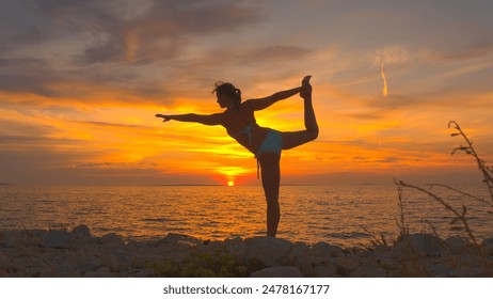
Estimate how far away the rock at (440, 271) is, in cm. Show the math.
Endpoints: (428, 270), (453, 270)
Actual span ≈ 32.2 cm
Span in pixels = 453 − 428 = 25 px
Focal length ≈ 490 px
Depth = focal length × actual span ÷ span in pixels = 490 × 32.2 ÷ 25 = 631.1 cm
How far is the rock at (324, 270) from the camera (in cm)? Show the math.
Endpoints: (311, 269), (337, 269)
Actual span ≈ 30.9 cm
Span in pixels = 337 − 311 = 26 px
Depth = focal length × actual span ÷ span in pixels = 490 × 30.9 ÷ 26 = 582.3 cm
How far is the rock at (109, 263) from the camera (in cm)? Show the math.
Endpoints: (100, 261), (118, 261)
Actual span ≈ 22.6 cm
Span in pixels = 118 − 100 = 18 px
Depth = focal length × actual span ÷ span in pixels = 490 × 22.6 ÷ 18 = 615.2 cm
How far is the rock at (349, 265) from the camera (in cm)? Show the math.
Endpoints: (336, 264), (359, 264)
Actual span ≈ 28.6 cm
Span in pixels = 359 − 336 = 23 px
Depth = focal length × actual span ÷ span in pixels = 490 × 28.6 ÷ 23 = 609.3 cm
